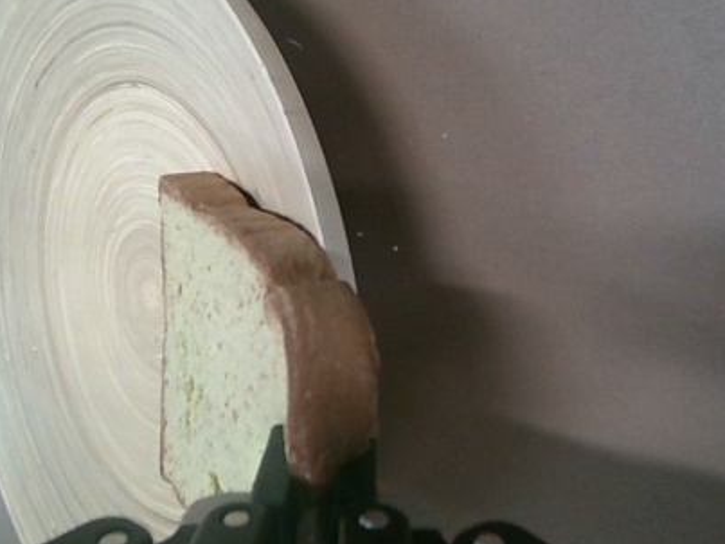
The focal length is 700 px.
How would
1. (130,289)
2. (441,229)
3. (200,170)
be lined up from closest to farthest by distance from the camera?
(441,229) → (200,170) → (130,289)

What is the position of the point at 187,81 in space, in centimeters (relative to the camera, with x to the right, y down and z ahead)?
(-6.2, -6.7, 24.3)

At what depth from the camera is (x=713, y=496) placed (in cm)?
16.1

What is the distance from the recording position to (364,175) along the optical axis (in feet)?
0.724

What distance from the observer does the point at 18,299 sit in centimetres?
36.9

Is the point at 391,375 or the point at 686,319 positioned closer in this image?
the point at 686,319

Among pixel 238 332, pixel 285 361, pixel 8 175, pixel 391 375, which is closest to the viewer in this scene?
pixel 285 361

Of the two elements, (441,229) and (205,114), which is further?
(205,114)

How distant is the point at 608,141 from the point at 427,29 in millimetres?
64

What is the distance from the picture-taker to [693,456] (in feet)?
0.533

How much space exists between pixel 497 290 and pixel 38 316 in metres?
0.268

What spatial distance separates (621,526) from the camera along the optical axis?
0.178m

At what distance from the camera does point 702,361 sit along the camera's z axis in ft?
0.516

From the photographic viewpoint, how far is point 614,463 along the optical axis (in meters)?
0.177

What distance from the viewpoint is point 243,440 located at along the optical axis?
187mm

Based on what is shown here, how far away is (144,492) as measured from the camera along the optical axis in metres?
0.316

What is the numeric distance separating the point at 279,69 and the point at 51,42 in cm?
16.2

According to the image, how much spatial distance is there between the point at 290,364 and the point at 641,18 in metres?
0.110

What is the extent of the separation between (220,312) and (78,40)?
163 millimetres

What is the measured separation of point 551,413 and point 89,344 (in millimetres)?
242

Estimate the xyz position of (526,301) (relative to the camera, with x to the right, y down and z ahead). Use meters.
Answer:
(0.044, 0.008, 0.187)

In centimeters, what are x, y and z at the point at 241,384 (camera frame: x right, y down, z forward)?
(-3.1, 2.9, 18.3)

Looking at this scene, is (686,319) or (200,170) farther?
(200,170)
